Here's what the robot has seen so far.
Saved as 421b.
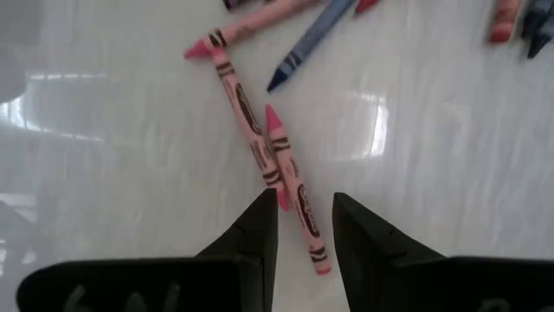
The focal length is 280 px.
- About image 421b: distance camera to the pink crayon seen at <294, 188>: 14.2 centimetres
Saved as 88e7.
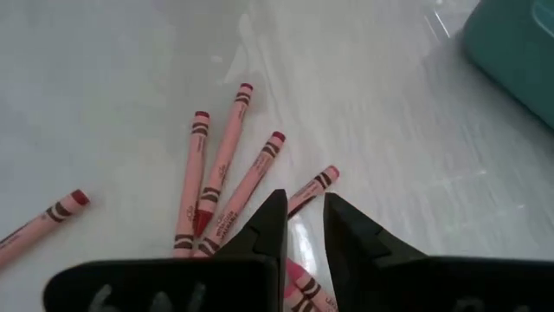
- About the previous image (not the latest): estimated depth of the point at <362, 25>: 15.2 centimetres
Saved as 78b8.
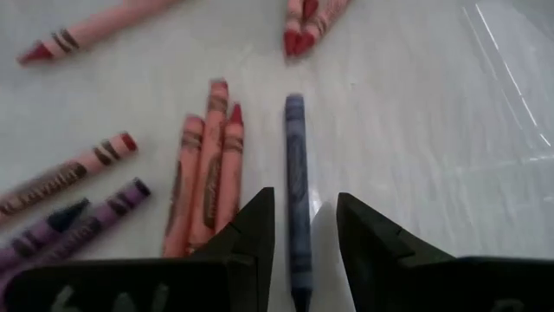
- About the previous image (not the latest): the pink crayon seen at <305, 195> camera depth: 17.2 centimetres
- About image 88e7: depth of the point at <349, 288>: 7.4 centimetres
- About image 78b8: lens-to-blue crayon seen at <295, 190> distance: 11.8 centimetres
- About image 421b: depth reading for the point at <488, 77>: 15.3 centimetres
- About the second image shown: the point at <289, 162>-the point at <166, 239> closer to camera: the point at <166, 239>
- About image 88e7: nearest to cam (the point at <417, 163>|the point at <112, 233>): the point at <112, 233>
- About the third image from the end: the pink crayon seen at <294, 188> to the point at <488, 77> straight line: 12.3 centimetres
